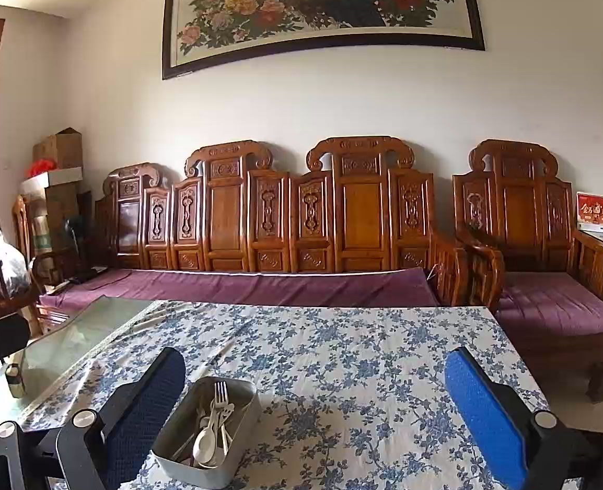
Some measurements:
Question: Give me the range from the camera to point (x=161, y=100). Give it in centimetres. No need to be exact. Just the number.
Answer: 170

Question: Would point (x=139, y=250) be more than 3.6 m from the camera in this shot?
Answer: no

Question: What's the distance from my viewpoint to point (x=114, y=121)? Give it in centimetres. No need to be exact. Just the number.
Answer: 180

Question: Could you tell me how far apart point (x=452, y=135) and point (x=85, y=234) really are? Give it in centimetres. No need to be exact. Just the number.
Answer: 232

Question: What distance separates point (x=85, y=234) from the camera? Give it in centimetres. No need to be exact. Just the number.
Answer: 187

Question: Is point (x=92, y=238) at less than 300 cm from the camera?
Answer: yes

